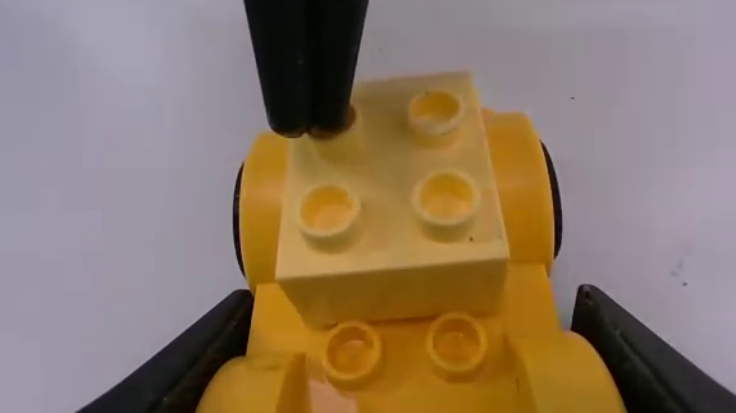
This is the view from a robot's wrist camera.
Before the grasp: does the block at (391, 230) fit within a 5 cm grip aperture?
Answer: yep
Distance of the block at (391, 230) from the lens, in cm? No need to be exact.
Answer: approximately 7 cm
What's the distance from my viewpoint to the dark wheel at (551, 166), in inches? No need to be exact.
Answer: approximately 4 in
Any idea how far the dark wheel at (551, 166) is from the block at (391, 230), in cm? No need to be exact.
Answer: approximately 4 cm
